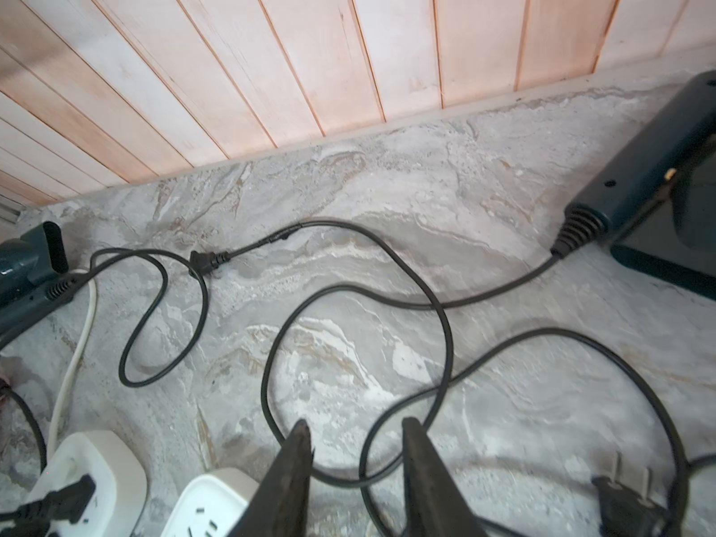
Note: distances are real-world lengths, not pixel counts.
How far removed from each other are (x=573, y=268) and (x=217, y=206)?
1.191 ft

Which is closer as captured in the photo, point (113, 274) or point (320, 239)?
point (320, 239)

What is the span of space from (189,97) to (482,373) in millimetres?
392

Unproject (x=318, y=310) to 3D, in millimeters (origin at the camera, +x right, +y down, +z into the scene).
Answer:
(-35, 35, 268)

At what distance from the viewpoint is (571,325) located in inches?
7.87

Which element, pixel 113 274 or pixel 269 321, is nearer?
pixel 269 321

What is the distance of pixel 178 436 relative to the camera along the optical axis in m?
0.271

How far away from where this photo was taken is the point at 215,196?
37.2 cm

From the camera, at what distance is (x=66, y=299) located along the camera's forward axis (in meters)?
0.377

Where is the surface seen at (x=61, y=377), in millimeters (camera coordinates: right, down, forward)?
(-342, 118, 349)

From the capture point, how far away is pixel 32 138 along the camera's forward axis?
0.412 metres

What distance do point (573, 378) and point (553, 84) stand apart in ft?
0.789

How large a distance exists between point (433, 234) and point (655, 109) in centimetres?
19.0

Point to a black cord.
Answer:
[448, 334]

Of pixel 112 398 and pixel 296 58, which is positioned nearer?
pixel 296 58

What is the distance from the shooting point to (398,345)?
0.767ft

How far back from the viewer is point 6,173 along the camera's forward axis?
0.480m

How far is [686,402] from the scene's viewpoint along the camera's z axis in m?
0.169
